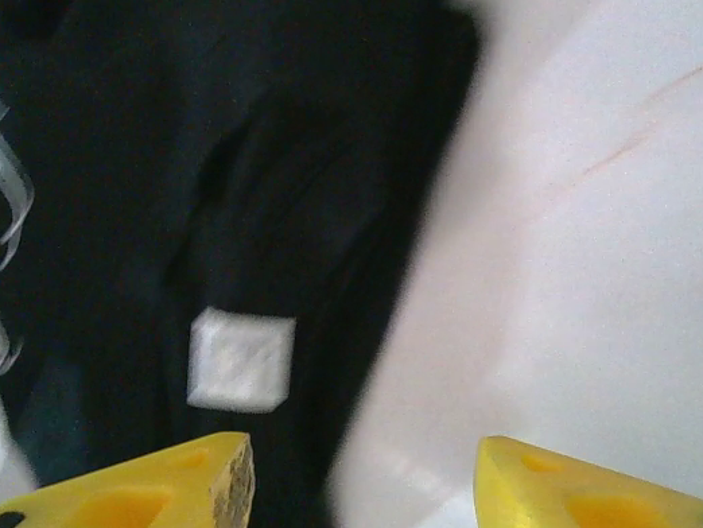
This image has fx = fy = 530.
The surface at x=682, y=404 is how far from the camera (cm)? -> 11.6cm or so.
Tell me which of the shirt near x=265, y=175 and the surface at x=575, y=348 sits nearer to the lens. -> Going with the surface at x=575, y=348.
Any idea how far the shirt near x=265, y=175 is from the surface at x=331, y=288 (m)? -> I get 0.040m.
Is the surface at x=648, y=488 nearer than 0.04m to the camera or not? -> No
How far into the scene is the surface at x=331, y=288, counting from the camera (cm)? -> Roughly 16.4cm.
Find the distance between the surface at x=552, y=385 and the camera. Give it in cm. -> It's 13.4cm away.
